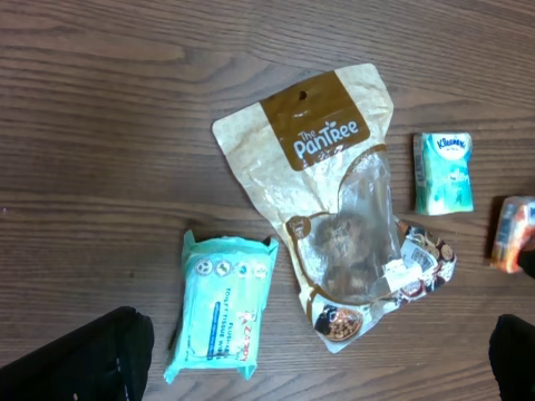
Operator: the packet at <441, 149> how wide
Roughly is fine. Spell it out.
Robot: Two inches
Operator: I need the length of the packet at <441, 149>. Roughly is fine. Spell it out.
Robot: Three inches
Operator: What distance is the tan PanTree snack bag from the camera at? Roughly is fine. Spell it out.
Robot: Eleven inches
